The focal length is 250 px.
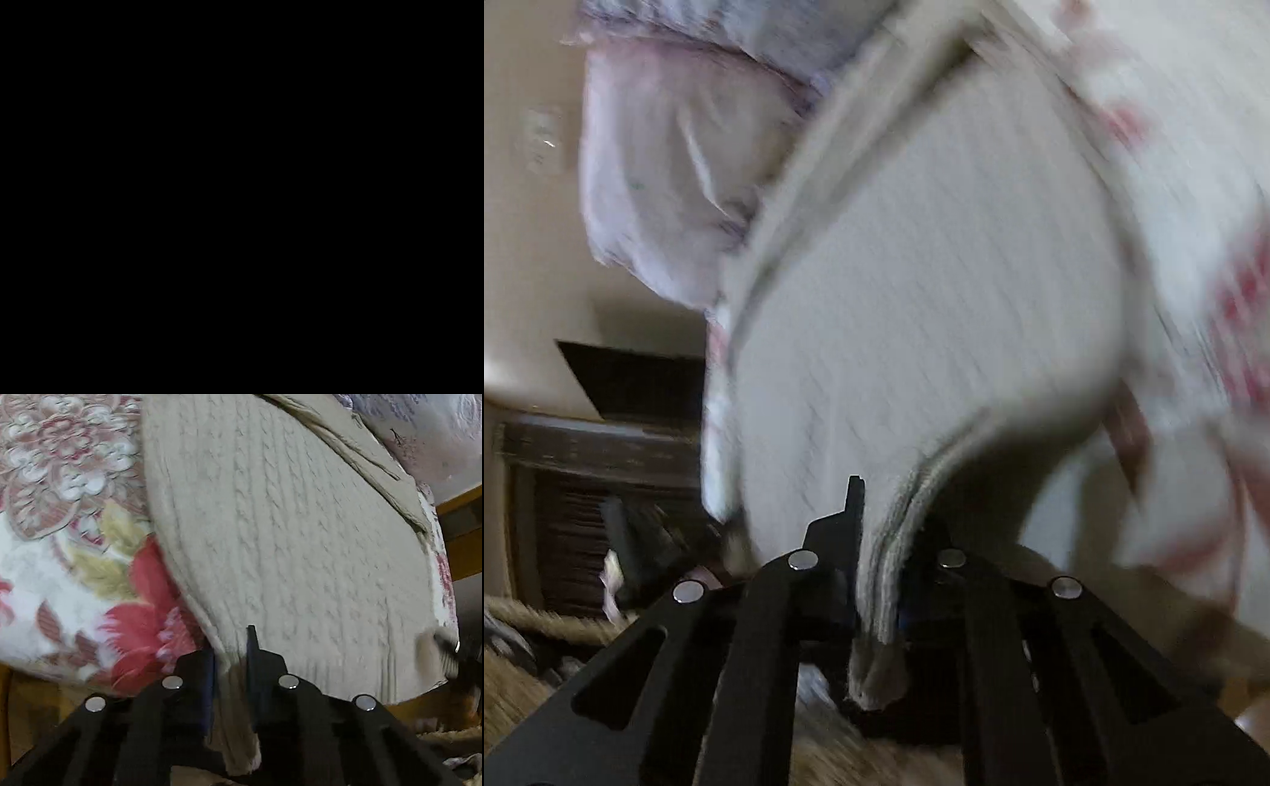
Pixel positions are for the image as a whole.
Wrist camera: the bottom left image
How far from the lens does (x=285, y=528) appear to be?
0.507 ft

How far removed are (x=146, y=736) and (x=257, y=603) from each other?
0.295ft

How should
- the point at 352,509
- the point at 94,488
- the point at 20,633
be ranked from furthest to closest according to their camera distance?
the point at 352,509 → the point at 94,488 → the point at 20,633

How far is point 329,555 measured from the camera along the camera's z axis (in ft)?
0.57

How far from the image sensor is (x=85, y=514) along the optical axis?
107mm

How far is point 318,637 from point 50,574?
154mm

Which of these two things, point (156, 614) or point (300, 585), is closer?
point (156, 614)

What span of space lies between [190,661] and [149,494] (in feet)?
0.27

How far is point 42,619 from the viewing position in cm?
8.8

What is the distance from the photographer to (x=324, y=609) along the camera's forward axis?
6.23 inches

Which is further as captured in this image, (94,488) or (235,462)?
(235,462)

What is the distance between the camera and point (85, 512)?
10.7cm

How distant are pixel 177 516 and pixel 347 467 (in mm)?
206

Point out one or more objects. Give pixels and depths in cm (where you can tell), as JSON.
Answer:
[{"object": "cream cable-knit sweater", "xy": [273, 518]}, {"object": "floral bedspread", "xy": [27, 468], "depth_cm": 8.9}]

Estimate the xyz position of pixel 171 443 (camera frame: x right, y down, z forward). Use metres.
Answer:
(-0.039, -0.082, 0.122)

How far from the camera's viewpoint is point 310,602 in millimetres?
153

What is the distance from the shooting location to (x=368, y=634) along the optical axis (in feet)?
0.59

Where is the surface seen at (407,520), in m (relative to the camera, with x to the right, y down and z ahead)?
(0.248, -0.099, 0.304)
